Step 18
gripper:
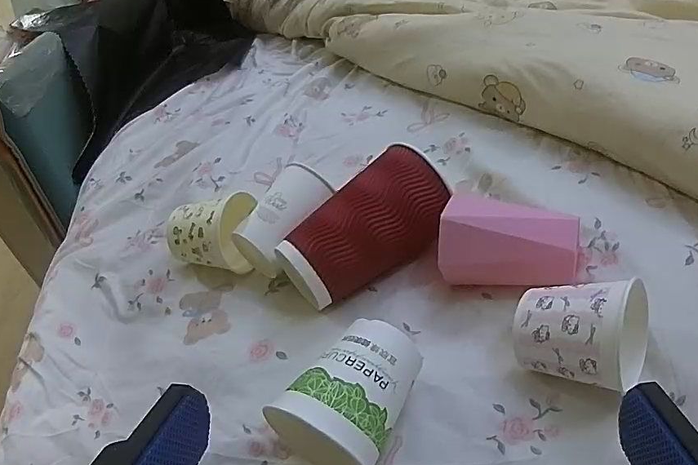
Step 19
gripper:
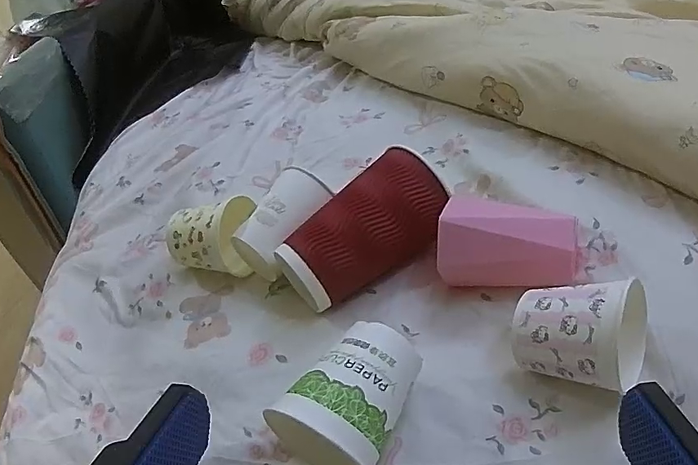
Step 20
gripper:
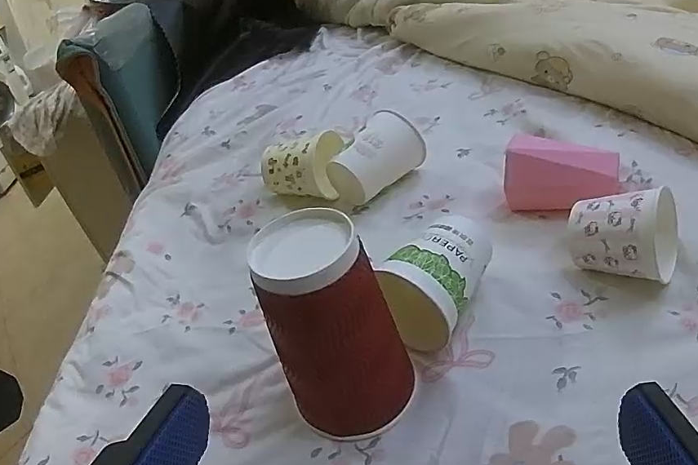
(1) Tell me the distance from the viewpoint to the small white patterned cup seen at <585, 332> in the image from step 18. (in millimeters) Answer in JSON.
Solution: {"value_mm": 265}
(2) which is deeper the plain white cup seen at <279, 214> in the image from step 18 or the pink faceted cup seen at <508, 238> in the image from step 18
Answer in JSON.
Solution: {"value": "plain white cup"}
